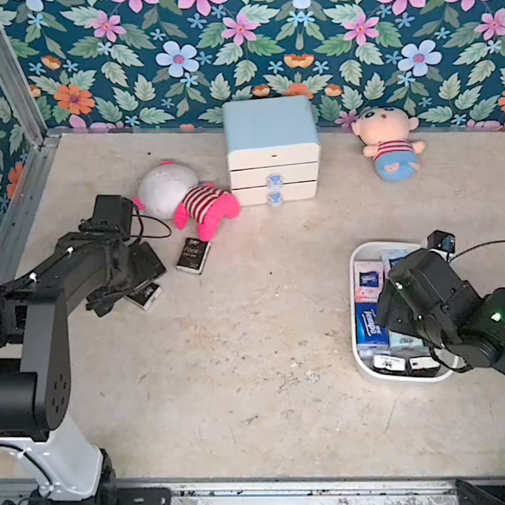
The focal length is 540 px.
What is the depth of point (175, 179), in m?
1.050
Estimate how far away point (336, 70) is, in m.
1.146
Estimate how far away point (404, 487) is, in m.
0.784
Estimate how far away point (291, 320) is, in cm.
94.4
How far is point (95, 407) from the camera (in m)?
0.853
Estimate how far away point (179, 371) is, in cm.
88.8
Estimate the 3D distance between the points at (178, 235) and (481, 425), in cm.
60.4
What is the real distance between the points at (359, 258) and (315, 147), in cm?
21.7
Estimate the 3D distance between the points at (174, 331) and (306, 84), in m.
0.581
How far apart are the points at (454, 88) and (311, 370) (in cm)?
68.0
